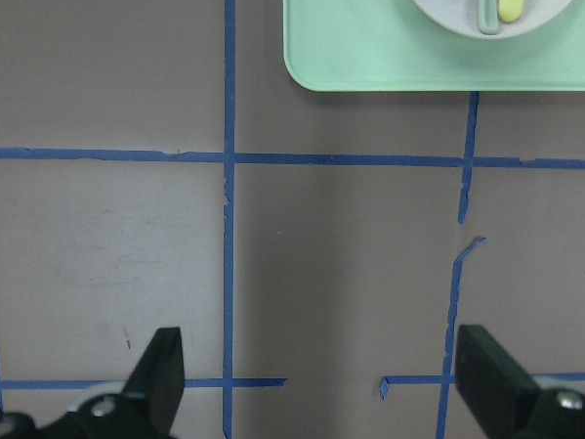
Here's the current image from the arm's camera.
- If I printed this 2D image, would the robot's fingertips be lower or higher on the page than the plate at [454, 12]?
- lower
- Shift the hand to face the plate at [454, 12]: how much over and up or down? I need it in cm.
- right 13.8 cm / up 18.0 cm
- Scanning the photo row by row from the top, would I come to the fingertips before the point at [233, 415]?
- yes
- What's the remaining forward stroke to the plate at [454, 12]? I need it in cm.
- ~30.9 cm
